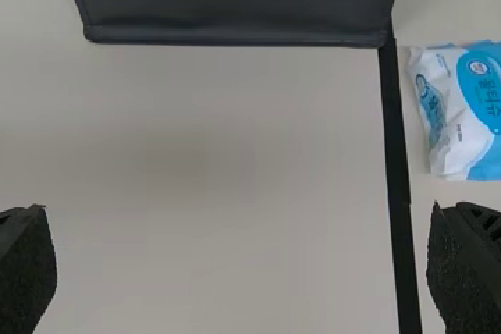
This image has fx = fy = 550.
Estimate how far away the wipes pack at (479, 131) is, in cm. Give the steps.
Actual size ≈ 11.7 cm
Endpoints: (461, 48), (490, 180)
Size in the image = sqrt((490 - 461)^2 + (180 - 48)^2) = 135 px
Distance = focal length * actual size / size in the image = 550 * 11.7 / 135 = 47.7 cm
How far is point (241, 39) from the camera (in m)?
0.53
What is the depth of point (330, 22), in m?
0.52
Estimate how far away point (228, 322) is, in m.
0.42
